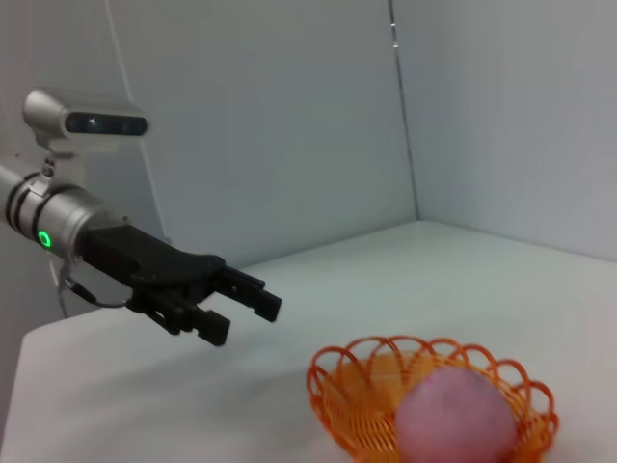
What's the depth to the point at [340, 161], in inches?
Approx. 35 in.
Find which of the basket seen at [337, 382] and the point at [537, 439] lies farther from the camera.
The basket seen at [337, 382].
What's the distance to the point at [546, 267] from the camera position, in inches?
Approx. 25 in.
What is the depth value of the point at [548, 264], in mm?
Approx. 638 mm.
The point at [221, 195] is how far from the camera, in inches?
Approx. 32 in.
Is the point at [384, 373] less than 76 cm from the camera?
Yes.
